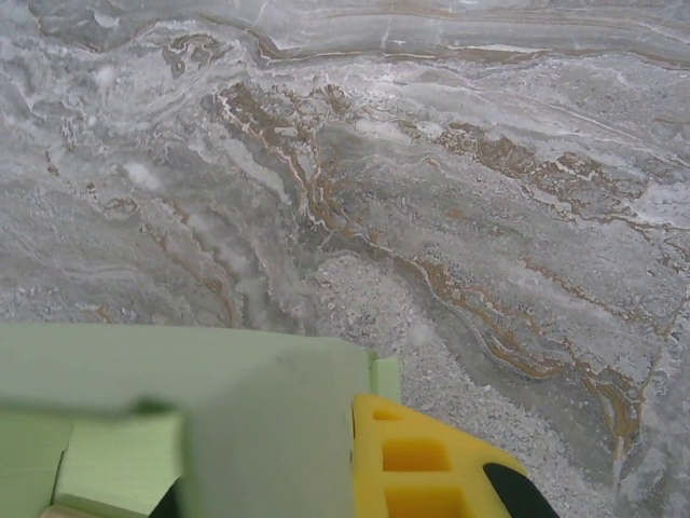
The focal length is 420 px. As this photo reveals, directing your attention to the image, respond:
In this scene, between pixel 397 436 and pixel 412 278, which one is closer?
pixel 397 436

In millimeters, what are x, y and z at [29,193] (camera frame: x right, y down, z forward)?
(-206, -43, 271)

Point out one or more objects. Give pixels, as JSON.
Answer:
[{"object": "paper box", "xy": [162, 372]}]

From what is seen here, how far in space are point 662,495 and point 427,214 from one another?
0.541ft

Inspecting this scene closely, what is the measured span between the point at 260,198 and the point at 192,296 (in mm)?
71

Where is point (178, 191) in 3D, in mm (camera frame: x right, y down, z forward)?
(-105, -42, 262)

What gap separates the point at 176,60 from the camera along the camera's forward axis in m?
0.320

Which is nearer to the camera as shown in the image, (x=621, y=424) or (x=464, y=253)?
(x=621, y=424)

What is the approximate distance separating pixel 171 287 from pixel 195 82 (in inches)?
6.45

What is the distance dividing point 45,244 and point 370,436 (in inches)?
10.28

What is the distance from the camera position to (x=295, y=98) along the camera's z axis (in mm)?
292

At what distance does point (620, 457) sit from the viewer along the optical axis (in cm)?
18.0

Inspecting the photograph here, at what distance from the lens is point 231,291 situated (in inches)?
9.01

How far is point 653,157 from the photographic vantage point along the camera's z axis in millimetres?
249

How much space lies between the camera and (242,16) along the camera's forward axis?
33.8 centimetres

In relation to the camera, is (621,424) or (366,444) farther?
(621,424)

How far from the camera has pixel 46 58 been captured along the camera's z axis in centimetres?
33.2

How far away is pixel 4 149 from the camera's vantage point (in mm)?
290
